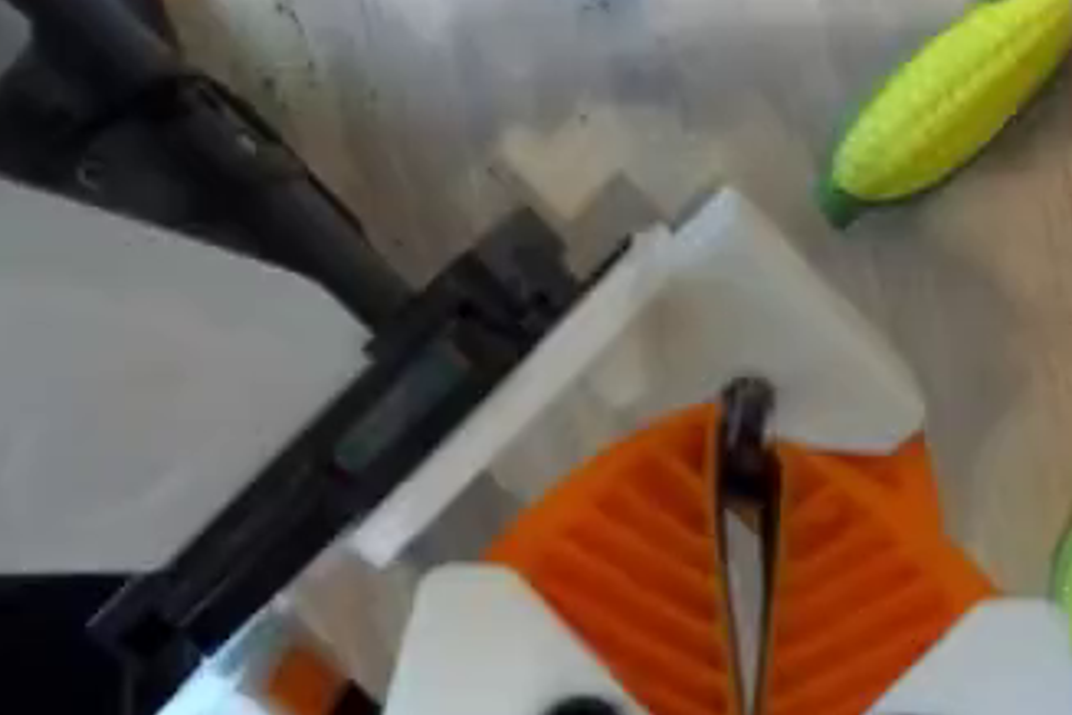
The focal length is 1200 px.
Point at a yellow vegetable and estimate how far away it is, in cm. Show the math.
Location: (968, 80)
Endpoints: (912, 60), (984, 141)
Size in the image = sqrt((984 - 912)**2 + (141 - 60)**2) = 108 px
Actual size ~ 3.1 cm
Depth = focal length * actual size / size in the image = 1200 * 3.1 / 108 = 34.4 cm
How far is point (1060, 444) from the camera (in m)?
0.398
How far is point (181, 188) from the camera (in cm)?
20.9
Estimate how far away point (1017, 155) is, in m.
0.372
